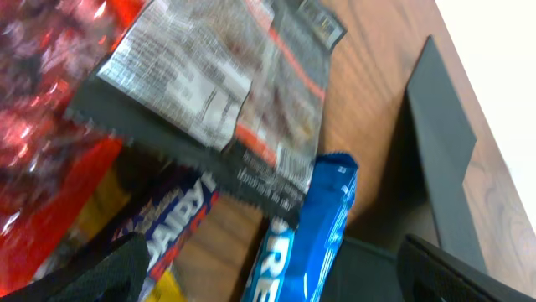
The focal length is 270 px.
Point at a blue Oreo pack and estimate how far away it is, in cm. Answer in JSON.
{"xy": [296, 252], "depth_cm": 15.2}
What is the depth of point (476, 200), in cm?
42.9
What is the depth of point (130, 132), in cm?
8.2
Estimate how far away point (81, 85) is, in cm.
7.6
